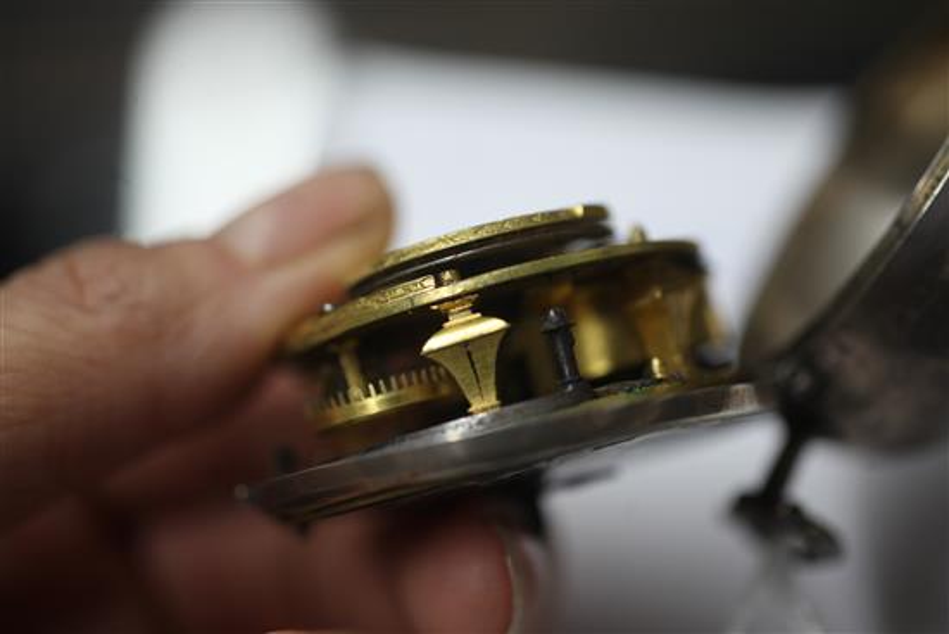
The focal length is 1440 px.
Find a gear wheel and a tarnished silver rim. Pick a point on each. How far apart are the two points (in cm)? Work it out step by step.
Gear wheel: at (385, 396), depth ≈ 11.2 cm
Tarnished silver rim: at (502, 446), depth ≈ 10.1 cm
Offset across the image ≈ 0.9 cm
Depth offset = 11.2 − 10.1 = 1.1 cm
Straight-line distance = √(offset across the image² + depth offset²) = √(0.9² + 1.1²) = 1.4 cm
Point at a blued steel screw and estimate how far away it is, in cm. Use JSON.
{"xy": [563, 348], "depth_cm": 10.6}
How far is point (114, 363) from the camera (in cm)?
13.3
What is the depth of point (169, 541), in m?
0.17
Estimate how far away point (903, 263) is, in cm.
11.4
